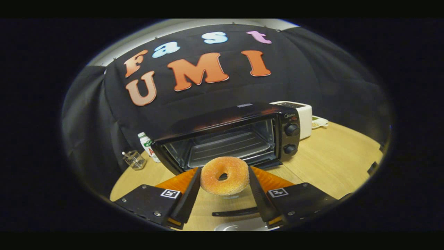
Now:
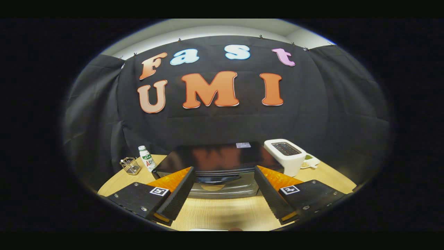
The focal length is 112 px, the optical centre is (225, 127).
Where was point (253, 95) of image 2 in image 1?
[240, 69]
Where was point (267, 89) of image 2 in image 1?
[252, 62]
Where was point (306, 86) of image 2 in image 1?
[288, 56]
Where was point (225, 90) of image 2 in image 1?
[213, 68]
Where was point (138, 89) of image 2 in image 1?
[127, 86]
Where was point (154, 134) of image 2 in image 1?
[152, 126]
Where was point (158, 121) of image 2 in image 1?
[153, 111]
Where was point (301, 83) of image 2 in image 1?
[283, 54]
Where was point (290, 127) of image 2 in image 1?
[283, 94]
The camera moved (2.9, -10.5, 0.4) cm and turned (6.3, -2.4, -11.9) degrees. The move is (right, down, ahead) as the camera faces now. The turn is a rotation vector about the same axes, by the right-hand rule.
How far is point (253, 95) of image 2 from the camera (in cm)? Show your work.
Same point in image 1: (240, 69)
Lens distortion: too large to triangulate
Depth ≈ 66.9 cm
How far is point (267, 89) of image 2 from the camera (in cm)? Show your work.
Same point in image 1: (252, 62)
Lens distortion: too large to triangulate
Depth ≈ 66.0 cm
